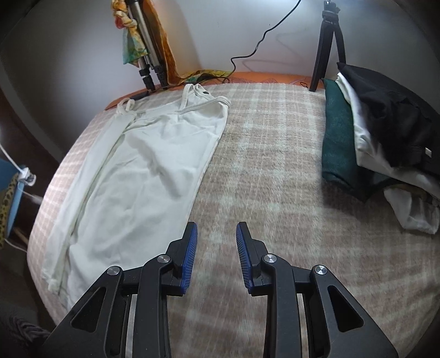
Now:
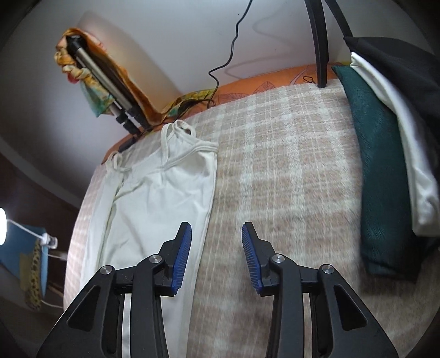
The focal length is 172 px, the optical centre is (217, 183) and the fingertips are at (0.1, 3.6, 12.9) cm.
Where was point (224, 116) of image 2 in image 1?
[236, 90]
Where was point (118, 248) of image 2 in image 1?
[121, 166]
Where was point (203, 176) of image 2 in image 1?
[218, 118]
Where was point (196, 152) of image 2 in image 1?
[216, 102]
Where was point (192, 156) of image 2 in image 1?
[212, 104]
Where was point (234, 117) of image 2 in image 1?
[243, 93]
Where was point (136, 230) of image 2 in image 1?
[146, 151]
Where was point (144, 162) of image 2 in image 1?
[159, 107]
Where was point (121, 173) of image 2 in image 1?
[133, 114]
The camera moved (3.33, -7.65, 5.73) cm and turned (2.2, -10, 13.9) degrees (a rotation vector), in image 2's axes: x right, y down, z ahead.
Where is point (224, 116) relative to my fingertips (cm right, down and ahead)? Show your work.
In image 1: (236, 90)
Lens distortion: too large to triangulate
Depth ≈ 22.6 cm
Right of the camera ≈ 1.0 cm
Down from the camera ≈ -9.3 cm
From the fingertips = (right, down, depth) - fingertips = (1.0, -9.3, 22.6) - (0.1, 3.6, 12.9) = (0.9, -12.9, 9.7) cm
Is that point where the fingertips would close? no
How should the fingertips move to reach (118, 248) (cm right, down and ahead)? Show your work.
In image 1: (121, 166)
Lens distortion: too large to triangulate
Depth ≈ 19.1 cm
Right of the camera ≈ -13.3 cm
Down from the camera ≈ 8.8 cm
From the fingertips = (right, down, depth) - fingertips = (-13.3, 8.8, 19.1) - (0.1, 3.6, 12.9) = (-13.4, 5.2, 6.2) cm
Is that point where the fingertips would close? no
